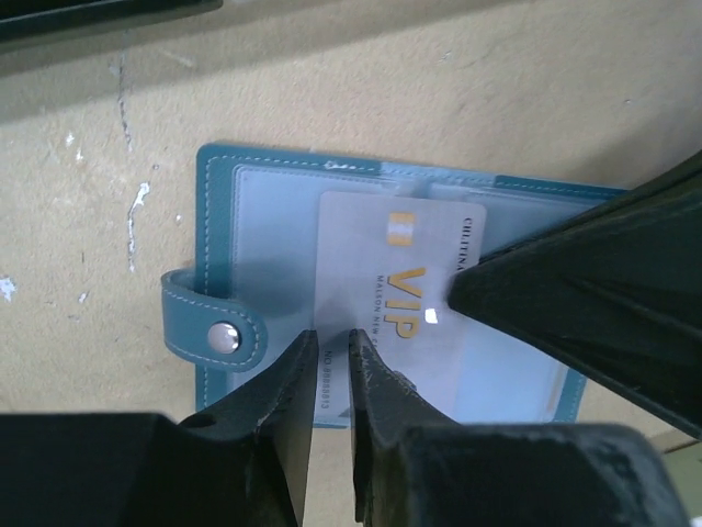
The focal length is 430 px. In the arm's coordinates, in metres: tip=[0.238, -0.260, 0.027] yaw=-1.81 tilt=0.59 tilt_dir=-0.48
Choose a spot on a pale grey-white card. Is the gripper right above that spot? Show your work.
Pale grey-white card: pixel (373, 243)
Where the gripper would land: (331, 332)
Offset right in the picture ≈ 0.016 m
Offset up in the picture ≈ 0.033 m
Picture right, in the arm's axes = (cos(yaw), sin(yaw)) = (cos(-1.81), sin(-1.81)) = (-0.237, -0.972)
Picture up, in the arm's axes = (-sin(yaw), cos(yaw)) = (0.972, -0.237)
Move = offset right × picture right + offset up × picture up = 0.016 × (-0.237, -0.972) + 0.033 × (0.972, -0.237) = (0.028, -0.023) m
Goal = tip + move = (0.238, -0.260) + (0.028, -0.023) = (0.266, -0.283) m
Length of the move = √(0.028² + (-0.023)²) = 0.036 m
Lined up (within 0.02 m)? 0.036 ≥ 0.02, so no
